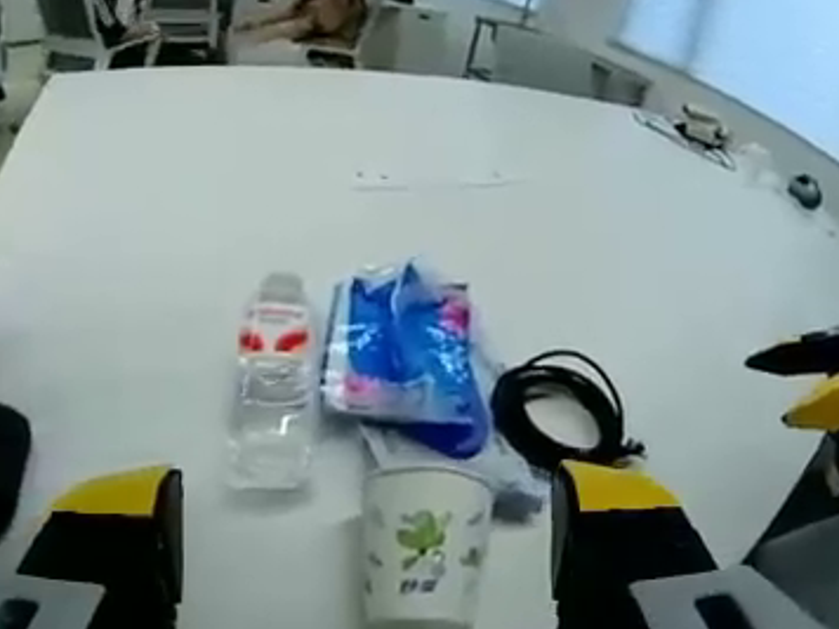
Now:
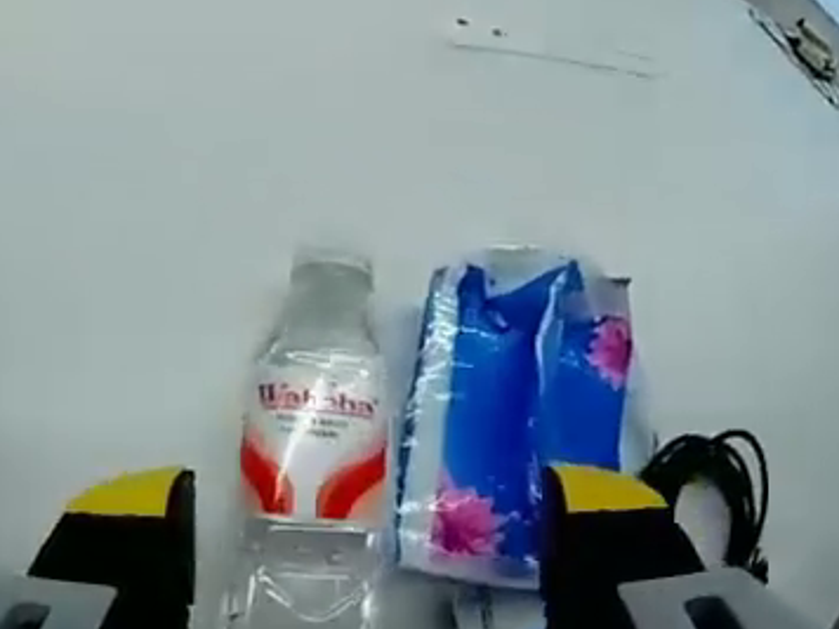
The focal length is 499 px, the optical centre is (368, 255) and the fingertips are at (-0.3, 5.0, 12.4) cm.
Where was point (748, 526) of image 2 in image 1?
[612, 419]
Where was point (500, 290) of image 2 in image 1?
[373, 288]
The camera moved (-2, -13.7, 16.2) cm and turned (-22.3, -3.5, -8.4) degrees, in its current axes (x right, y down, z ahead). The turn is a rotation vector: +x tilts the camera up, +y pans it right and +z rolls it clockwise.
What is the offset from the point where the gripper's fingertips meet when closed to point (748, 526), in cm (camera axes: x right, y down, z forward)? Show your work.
Match in image 1: (612, 419)
Lens distortion: too large to triangulate
Depth by eye ~ 19.1 cm
Right of the camera ~ 21.8 cm
Down from the camera ~ 15.5 cm
Offset = (right, down, depth) - fingertips = (21.8, 15.5, 19.1) - (-0.3, 5.0, 12.4) = (22.1, 10.5, 6.7) cm
Would closing now pinch that exact spot? no
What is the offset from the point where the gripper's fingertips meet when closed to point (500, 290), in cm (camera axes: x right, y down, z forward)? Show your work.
Match in image 1: (373, 288)
Lens distortion: small
With the camera's turn undone = (373, 288) rotated by (22.3, 3.5, 8.4) degrees = (415, 91)
Shift in y = 91 - 290 = -199 px
Pixels from centre = 91 - 255 = -164 px
Depth = (focal length * move down - pixels from centre * move ahead) / shift = (499 * (-13.7) - (-164) * 16.2) / (-199) = (-6836.3 - (-2656.8)) / (-199) = -4179.5 / (-199) = 21.0 cm
Right of the camera = (x - centre x) * depth / focal length = (500 - 368) * 21.0 / 499 = 5.6 cm
Down from the camera = (y - centre y) * depth / focal length = (290 - 255) * 21.0 / 499 = 1.5 cm
Offset = (right, down, depth) - fingertips = (5.6, 1.5, 21.0) - (-0.3, 5.0, 12.4) = (5.9, -3.5, 8.6) cm
Would closing now pinch that exact spot? no
